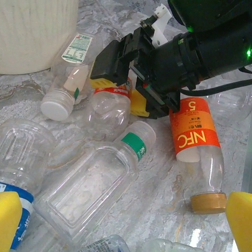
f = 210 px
gap between jaw tips and the orange-labelled NFC bottle located at [194, 134]? I need it in cm.

19.3

how to center the jaws on the orange cap located at [208, 203]? left or right, up or down, how much
I need it in cm. Use signs: + is right and down.

[9.7, 10.6]

How far does the hand have to reach forward to get level with the orange cap located at [208, 203]? I need it in cm.

10.3

